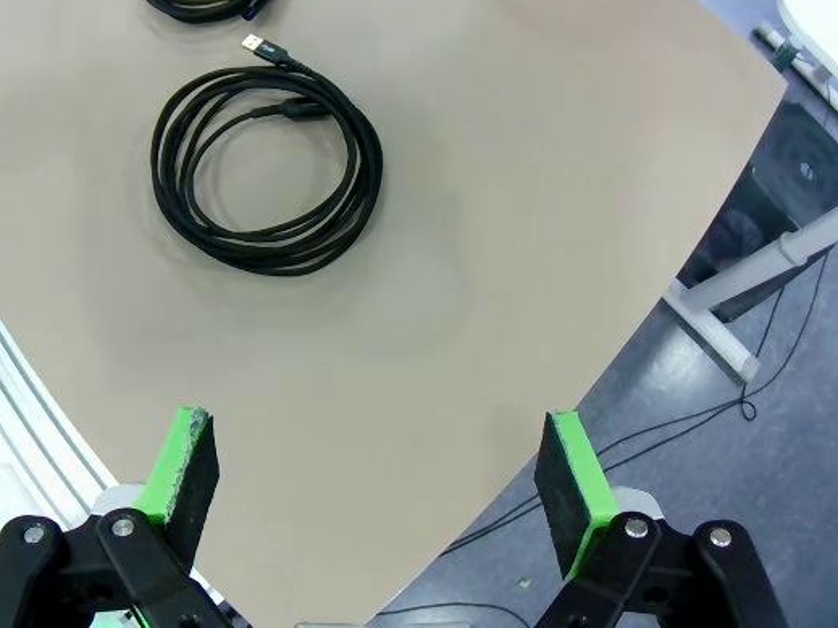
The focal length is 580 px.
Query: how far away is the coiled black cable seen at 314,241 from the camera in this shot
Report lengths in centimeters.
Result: ~36.6 cm.
